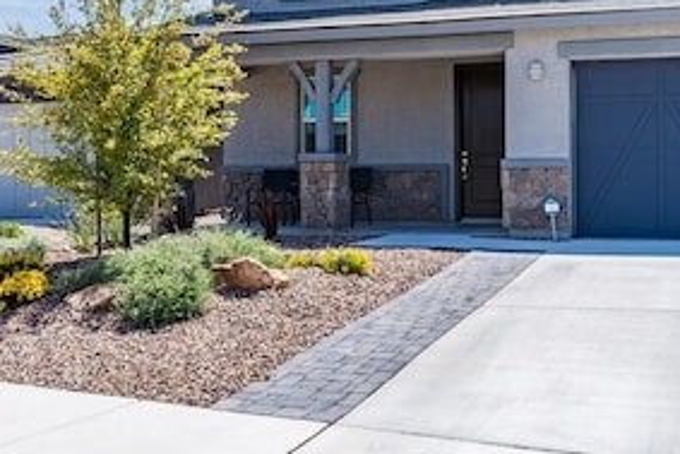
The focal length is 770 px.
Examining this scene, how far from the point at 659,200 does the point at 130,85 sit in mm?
7112

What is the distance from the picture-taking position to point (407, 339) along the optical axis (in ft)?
20.9

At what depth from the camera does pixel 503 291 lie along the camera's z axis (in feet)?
25.4

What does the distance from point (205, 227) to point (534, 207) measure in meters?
5.58

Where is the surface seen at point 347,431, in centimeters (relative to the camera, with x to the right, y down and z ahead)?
(7, 117, 459)

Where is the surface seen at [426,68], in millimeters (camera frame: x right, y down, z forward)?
(1581, -2872, 13793)

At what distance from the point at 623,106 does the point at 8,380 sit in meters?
8.32

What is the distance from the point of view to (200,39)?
10.3 metres

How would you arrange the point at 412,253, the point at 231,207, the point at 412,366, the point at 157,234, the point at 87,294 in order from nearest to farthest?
the point at 412,366 → the point at 87,294 → the point at 412,253 → the point at 157,234 → the point at 231,207

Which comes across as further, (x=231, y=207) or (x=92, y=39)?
(x=231, y=207)

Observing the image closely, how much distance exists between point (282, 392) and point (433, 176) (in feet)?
29.5

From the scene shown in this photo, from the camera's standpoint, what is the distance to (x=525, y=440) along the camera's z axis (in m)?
4.21

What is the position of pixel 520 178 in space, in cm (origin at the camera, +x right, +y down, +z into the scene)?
(266, -71, 1111)

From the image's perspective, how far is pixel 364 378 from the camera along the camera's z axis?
554 centimetres

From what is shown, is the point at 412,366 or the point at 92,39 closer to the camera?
the point at 412,366

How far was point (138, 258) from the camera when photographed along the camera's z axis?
26.2ft

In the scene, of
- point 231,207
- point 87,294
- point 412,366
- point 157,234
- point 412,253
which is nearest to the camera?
point 412,366

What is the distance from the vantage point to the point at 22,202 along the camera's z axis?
17.7 meters

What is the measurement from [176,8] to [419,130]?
238 inches

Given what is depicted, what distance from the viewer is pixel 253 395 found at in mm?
5389

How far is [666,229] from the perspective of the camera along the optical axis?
10.5 metres

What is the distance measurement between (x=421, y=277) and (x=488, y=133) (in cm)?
576

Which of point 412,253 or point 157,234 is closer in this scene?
point 412,253
